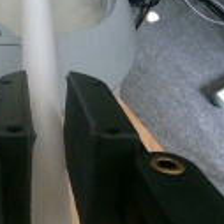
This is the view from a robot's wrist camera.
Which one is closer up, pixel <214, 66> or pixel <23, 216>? Pixel <23, 216> is closer to the camera.
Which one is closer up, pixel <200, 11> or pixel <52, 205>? Pixel <52, 205> is closer to the camera.
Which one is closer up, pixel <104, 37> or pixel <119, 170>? Pixel <119, 170> is closer to the camera.
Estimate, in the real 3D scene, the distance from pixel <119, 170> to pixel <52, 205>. The distance is about 24 mm.
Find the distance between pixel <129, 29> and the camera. It's 205 mm away.
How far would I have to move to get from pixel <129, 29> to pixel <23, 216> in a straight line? approx 142 mm
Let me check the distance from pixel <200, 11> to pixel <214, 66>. About 340 mm apart.
